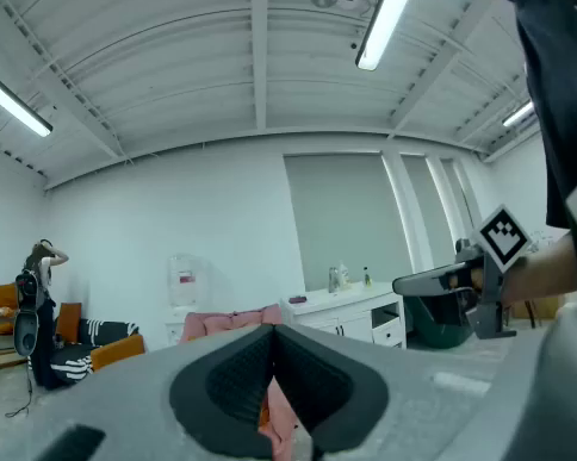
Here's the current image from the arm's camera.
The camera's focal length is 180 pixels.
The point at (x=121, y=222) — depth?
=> Roughly 169.5 centimetres
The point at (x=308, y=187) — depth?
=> Roughly 224.3 centimetres
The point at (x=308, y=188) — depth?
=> Roughly 223.7 centimetres
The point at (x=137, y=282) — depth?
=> Roughly 155.4 centimetres
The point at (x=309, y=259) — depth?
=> Roughly 198.1 centimetres
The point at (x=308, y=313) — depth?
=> Roughly 125.9 centimetres
